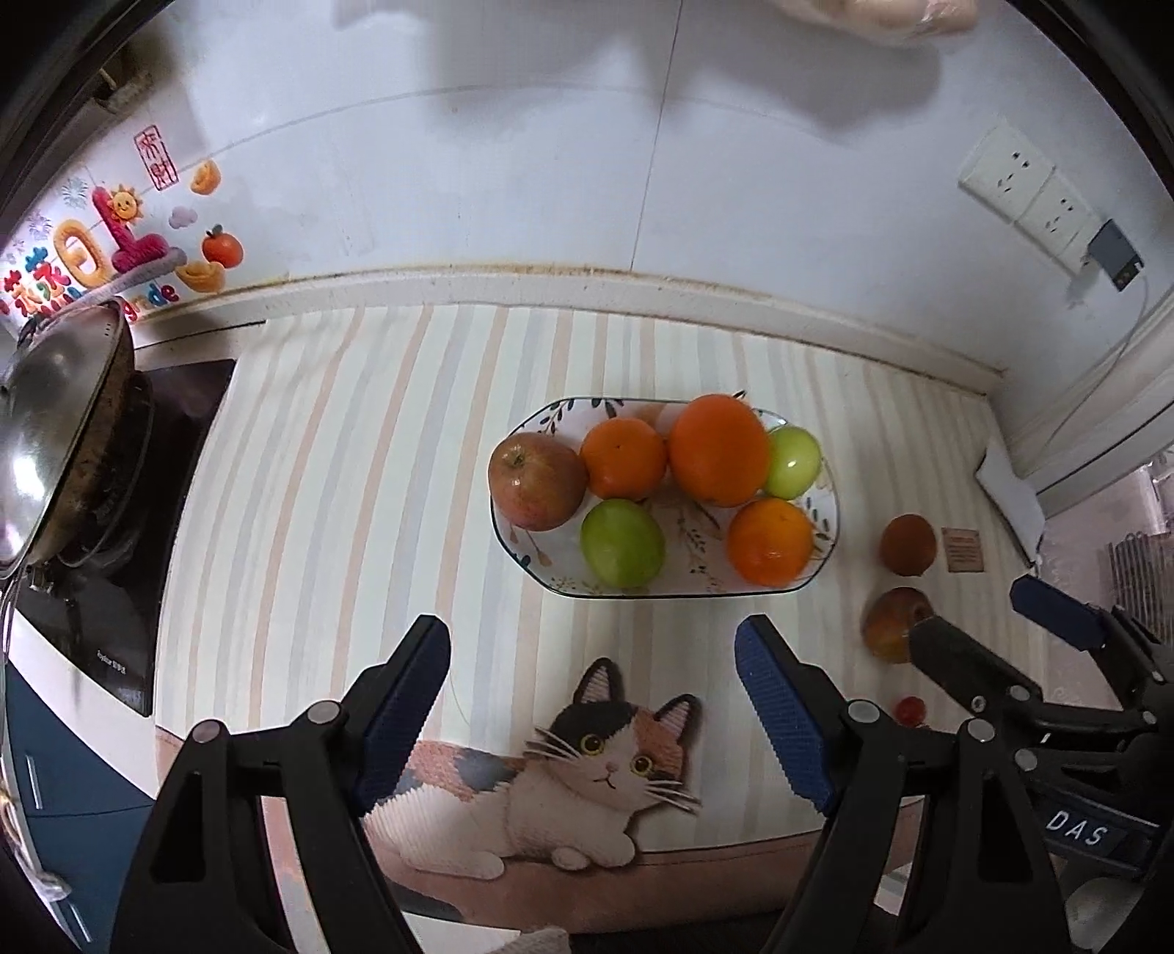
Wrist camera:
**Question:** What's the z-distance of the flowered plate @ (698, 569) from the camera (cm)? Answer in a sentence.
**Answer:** That's 32.5 centimeters.

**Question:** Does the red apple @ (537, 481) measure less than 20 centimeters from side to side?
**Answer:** yes

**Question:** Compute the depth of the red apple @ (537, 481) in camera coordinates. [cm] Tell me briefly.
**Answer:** Roughly 27.3 centimeters.

